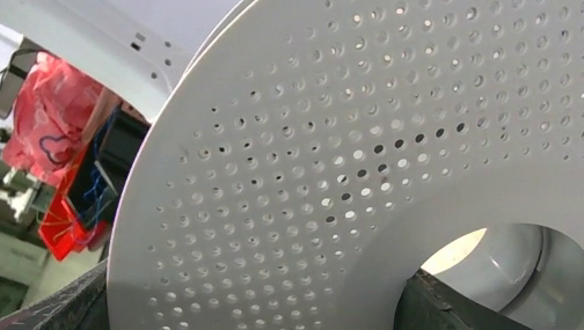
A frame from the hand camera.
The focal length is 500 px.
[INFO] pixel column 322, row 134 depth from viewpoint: 10.8 centimeters
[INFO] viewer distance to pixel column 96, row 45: 39.2 centimeters
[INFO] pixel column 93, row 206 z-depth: 79.2 centimeters
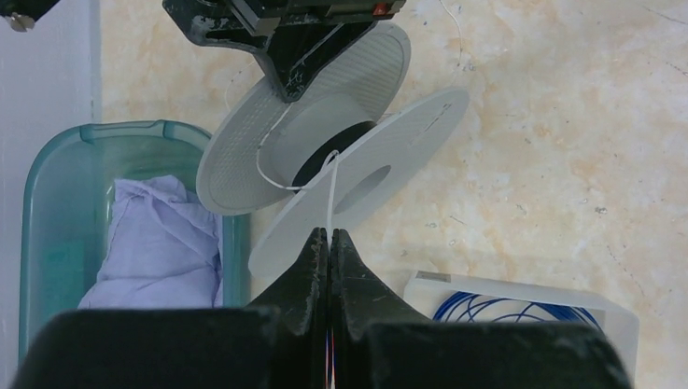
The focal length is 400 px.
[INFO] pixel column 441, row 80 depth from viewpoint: 39.1 centimeters
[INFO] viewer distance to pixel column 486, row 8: 38.1 centimeters
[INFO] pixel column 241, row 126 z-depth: 22.9 centimeters
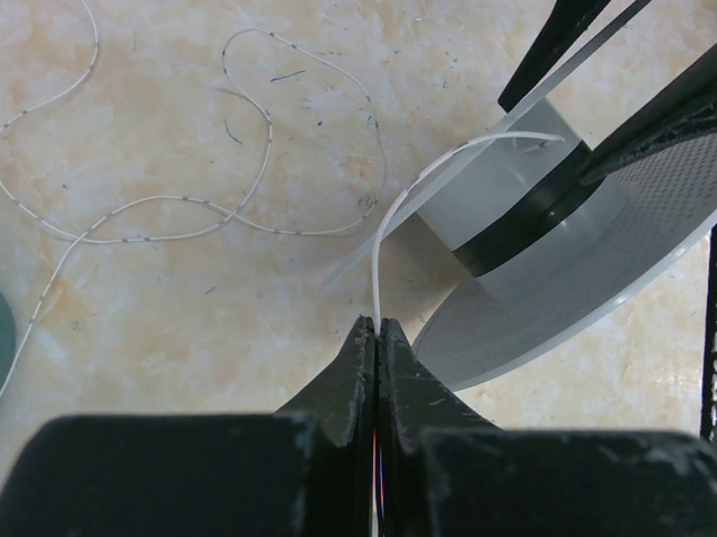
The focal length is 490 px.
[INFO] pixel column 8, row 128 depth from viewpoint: 31.1 centimeters
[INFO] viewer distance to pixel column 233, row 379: 31.5 centimeters
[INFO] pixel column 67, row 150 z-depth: 31.4 centimeters
